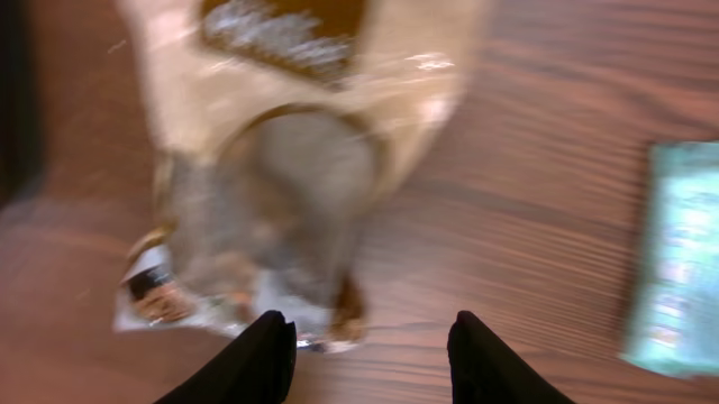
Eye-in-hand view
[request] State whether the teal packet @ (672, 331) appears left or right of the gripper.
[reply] right
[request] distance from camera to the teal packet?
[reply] 18.8 cm
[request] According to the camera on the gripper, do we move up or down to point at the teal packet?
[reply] down
